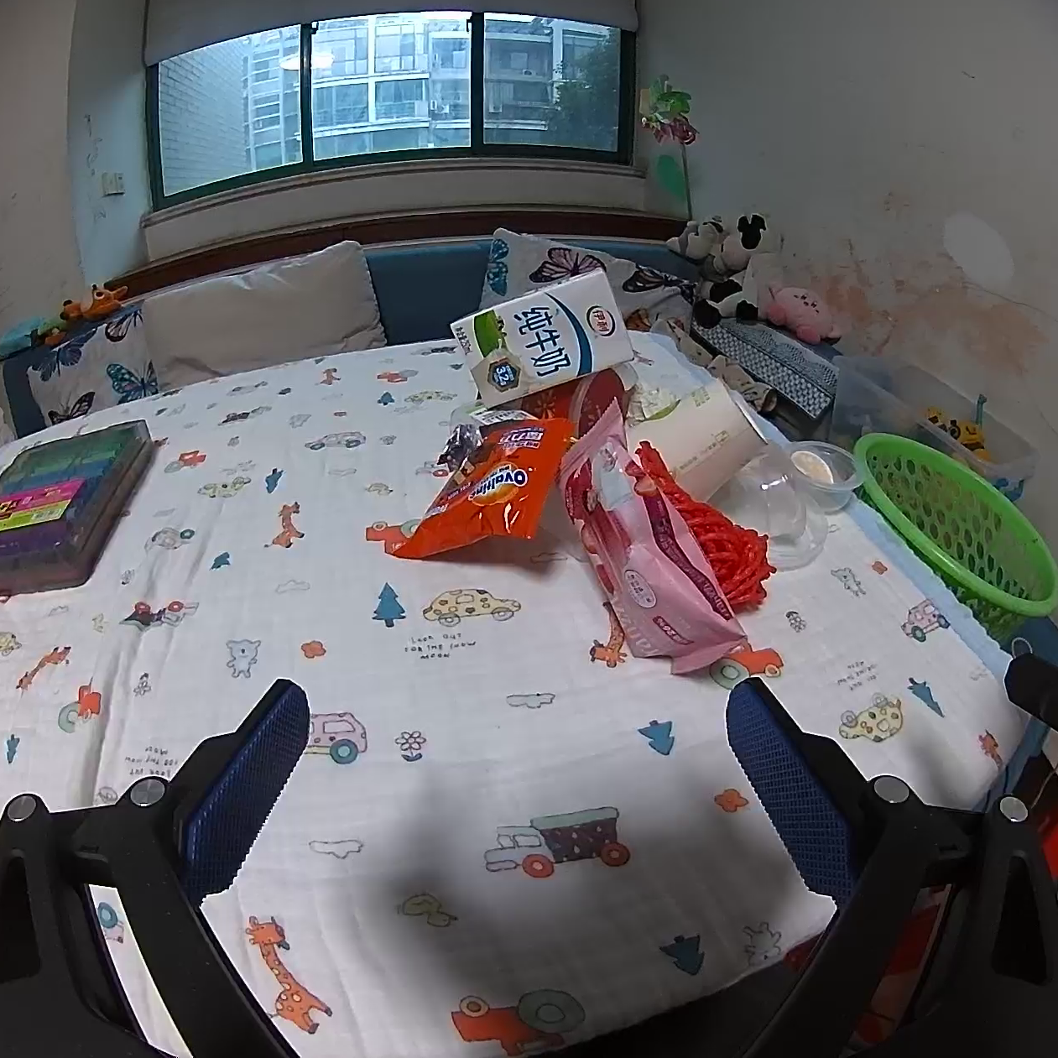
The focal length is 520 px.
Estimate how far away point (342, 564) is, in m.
0.310
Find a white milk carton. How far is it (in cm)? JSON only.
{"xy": [563, 332], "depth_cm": 31.1}
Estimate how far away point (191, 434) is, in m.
0.462
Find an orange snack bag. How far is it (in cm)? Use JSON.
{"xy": [502, 484], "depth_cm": 27.3}
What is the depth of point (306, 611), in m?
0.278
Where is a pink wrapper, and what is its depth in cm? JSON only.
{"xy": [647, 560], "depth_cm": 21.5}
